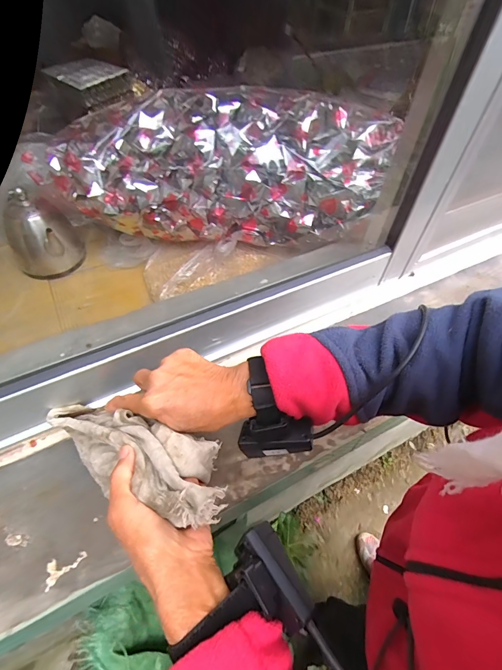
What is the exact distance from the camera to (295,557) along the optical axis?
2.925 ft

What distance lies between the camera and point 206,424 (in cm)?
31.4

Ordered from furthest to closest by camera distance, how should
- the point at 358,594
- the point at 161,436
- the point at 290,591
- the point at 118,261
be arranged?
the point at 358,594
the point at 118,261
the point at 161,436
the point at 290,591

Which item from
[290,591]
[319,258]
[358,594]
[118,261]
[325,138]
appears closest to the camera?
[290,591]

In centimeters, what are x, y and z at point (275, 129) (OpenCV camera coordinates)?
(4.0, -33.8, 56.2)

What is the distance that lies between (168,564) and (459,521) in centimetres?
20.5

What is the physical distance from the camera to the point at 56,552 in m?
0.331

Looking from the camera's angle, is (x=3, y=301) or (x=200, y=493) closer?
(x=200, y=493)

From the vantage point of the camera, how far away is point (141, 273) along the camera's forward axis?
0.719 metres

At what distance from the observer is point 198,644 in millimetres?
212

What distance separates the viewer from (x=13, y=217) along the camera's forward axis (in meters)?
0.621

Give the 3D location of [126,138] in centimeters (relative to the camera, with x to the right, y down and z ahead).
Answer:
(-19.8, -31.3, 54.5)

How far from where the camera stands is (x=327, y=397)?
0.978ft

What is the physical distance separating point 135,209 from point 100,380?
1.122 ft

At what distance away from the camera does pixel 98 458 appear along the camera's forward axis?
33.2 cm

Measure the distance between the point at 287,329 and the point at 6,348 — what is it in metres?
0.483

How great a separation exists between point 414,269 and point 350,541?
991 mm

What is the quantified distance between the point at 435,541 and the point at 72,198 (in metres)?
0.672

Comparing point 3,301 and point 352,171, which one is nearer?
point 352,171

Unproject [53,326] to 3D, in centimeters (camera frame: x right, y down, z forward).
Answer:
(-36.4, -1.5, 63.0)

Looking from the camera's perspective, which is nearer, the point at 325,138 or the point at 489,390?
the point at 489,390

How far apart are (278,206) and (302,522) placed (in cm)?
102.3

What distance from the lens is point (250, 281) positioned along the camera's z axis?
0.569m
